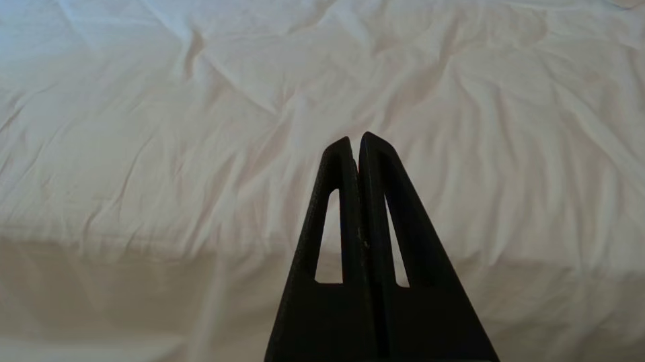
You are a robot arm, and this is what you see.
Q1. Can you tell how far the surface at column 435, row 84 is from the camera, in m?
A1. The depth of the surface at column 435, row 84 is 0.47 metres.

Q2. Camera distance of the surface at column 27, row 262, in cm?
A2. From the viewpoint of this photo, the surface at column 27, row 262 is 41 centimetres away.

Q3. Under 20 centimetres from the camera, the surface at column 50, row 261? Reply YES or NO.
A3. NO

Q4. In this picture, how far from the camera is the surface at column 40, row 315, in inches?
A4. Measured from the camera, the surface at column 40, row 315 is 19 inches away.

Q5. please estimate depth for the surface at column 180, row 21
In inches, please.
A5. Seen from the camera, the surface at column 180, row 21 lies at a depth of 23 inches.

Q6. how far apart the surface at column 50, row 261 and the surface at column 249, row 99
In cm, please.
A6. The distance from the surface at column 50, row 261 to the surface at column 249, row 99 is 25 centimetres.

